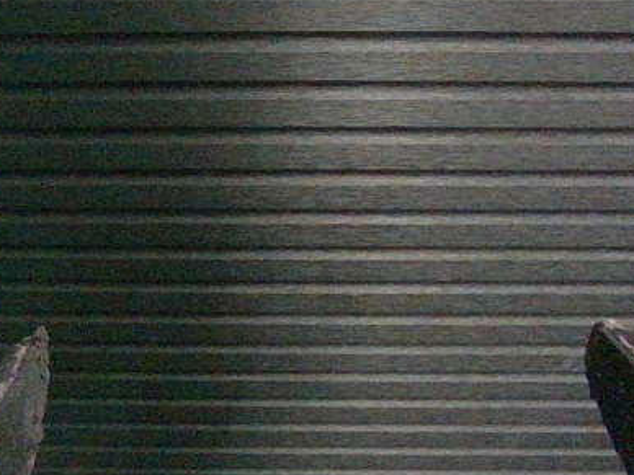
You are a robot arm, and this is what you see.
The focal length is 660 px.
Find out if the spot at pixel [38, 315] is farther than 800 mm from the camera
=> No.
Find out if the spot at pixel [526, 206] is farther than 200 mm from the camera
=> Yes.
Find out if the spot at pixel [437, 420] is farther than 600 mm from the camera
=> No.
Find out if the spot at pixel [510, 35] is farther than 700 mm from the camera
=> No.
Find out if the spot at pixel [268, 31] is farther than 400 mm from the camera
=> No.
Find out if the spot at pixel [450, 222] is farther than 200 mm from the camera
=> Yes.
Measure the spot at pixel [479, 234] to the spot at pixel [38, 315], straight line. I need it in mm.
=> A string stretched from the spot at pixel [479, 234] to the spot at pixel [38, 315] would measure 256 mm.
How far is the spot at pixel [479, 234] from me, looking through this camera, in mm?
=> From where the picture was taken, the spot at pixel [479, 234] is about 369 mm away.
